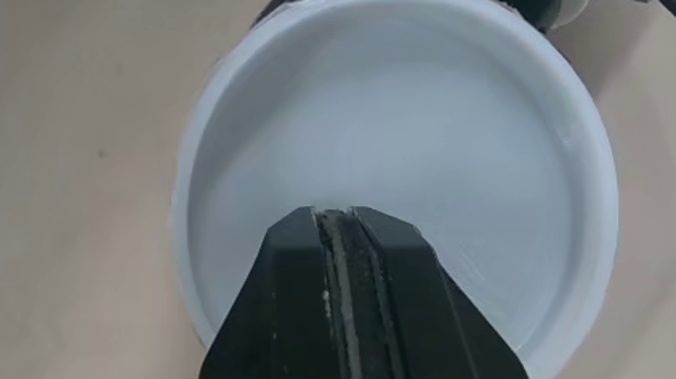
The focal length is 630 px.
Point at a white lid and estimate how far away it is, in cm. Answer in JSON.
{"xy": [407, 117], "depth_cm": 10.2}
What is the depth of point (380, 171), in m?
0.10
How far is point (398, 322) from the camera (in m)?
0.07
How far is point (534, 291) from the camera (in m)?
0.10
